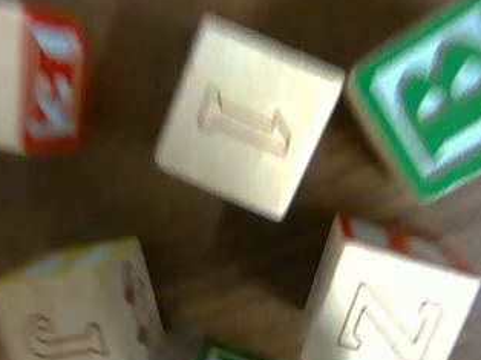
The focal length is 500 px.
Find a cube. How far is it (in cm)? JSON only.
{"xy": [258, 91], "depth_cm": 9.8}
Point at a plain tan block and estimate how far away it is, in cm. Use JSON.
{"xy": [74, 308], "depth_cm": 11.5}
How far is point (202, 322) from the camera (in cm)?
14.5
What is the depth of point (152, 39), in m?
0.128
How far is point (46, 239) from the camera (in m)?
0.146
